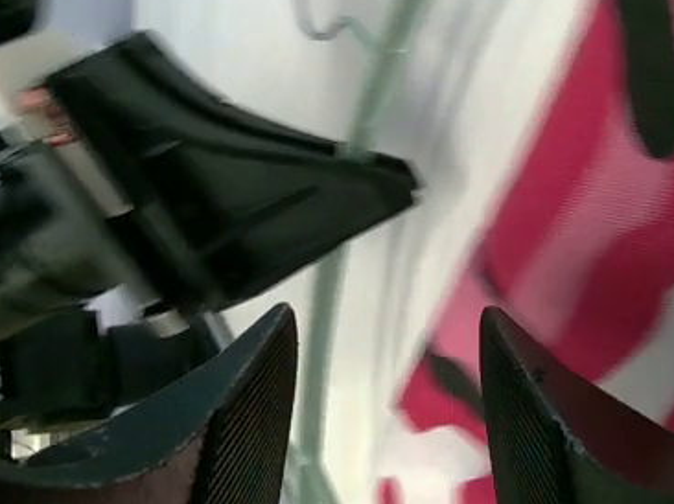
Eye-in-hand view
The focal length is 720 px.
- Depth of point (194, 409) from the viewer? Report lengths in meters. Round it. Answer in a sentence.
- The distance between the lens and point (194, 409) is 0.09 meters.
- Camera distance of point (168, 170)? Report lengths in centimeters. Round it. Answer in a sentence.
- The z-distance from the camera to point (168, 170) is 25 centimeters.
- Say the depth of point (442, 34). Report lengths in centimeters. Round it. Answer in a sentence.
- The estimated depth of point (442, 34) from the camera is 27 centimeters.
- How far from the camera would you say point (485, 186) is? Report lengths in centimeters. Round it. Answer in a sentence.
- From where the picture was taken, point (485, 186) is about 26 centimeters away.
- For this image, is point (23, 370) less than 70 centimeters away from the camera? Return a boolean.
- true
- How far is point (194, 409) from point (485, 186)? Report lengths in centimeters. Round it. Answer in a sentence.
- The distance separating point (194, 409) and point (485, 186) is roughly 18 centimeters.
